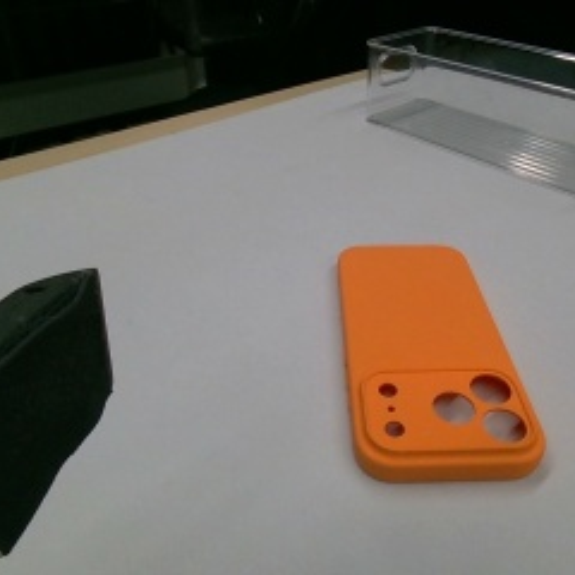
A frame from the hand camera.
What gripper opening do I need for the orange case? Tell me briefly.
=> Approximately 7.4 centimetres.
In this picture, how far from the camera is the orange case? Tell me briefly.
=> The camera is 21.2 centimetres from the orange case.
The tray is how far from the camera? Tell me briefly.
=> The camera is 37.1 centimetres from the tray.
